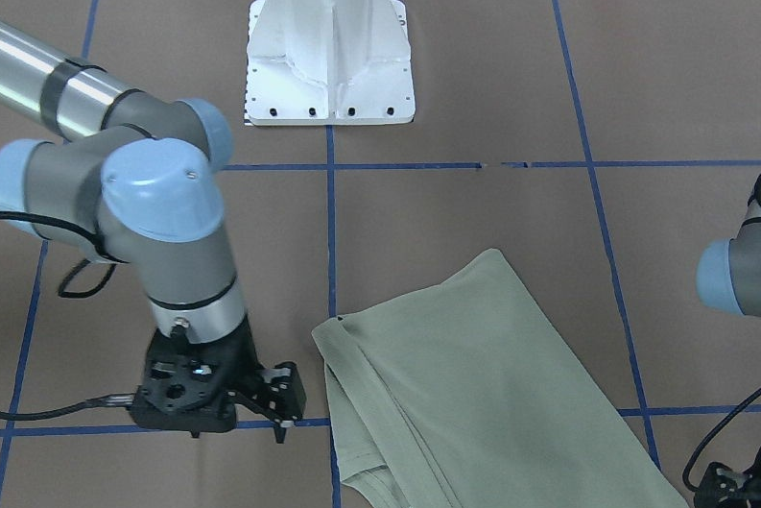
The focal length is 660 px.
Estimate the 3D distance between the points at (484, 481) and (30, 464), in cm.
54.6
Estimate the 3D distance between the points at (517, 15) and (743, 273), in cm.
70.9
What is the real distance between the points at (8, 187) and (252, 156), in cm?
52.7
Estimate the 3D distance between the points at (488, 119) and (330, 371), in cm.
50.3
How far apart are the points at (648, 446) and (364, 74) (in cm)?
70.2
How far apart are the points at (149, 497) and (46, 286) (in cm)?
33.4
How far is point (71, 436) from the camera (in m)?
0.812
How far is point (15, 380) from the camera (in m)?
0.841
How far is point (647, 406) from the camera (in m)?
0.860
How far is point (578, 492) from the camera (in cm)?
79.1
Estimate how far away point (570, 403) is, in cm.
84.3
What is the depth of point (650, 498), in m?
0.787
